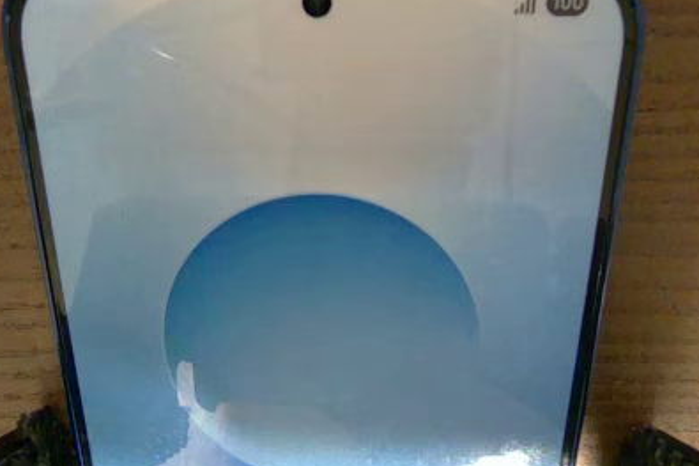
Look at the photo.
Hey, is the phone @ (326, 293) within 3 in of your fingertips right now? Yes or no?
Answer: Yes.
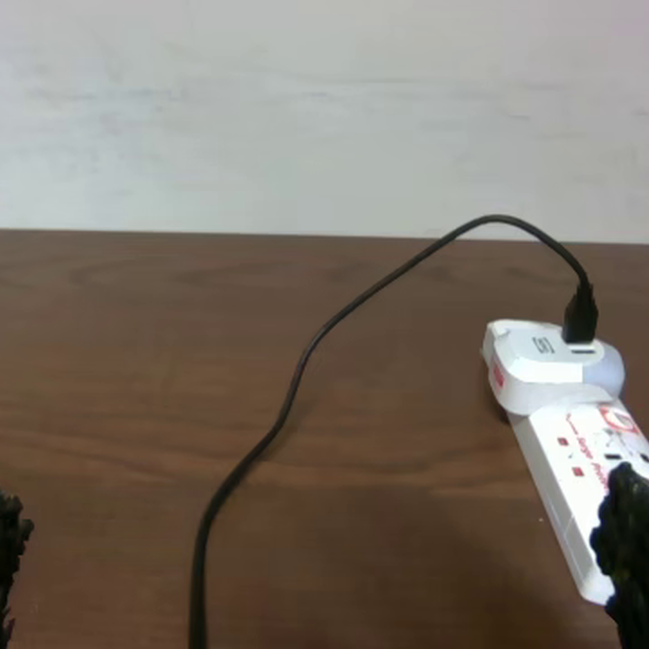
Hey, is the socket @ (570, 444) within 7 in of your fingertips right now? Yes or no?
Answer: No.
